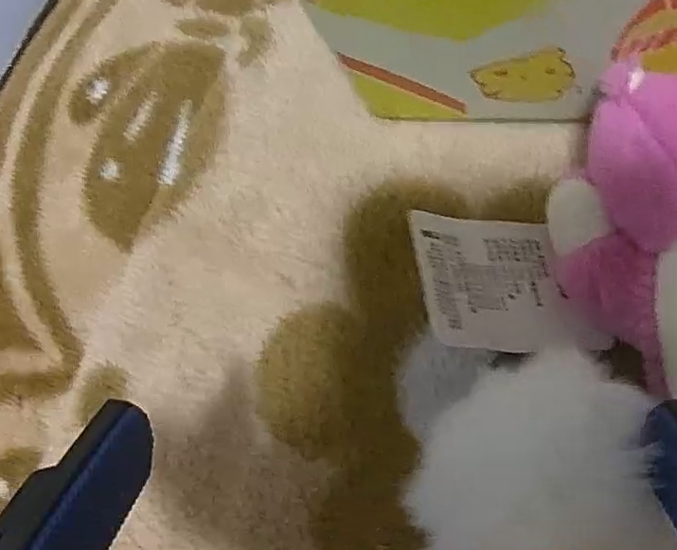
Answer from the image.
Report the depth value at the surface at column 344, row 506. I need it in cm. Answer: 15.0
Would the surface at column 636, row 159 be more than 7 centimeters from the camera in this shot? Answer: yes
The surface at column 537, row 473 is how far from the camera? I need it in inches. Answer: 3.9
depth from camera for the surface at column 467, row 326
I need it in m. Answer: 0.133
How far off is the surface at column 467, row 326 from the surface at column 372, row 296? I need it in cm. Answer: 4.0
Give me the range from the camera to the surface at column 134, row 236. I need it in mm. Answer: 214
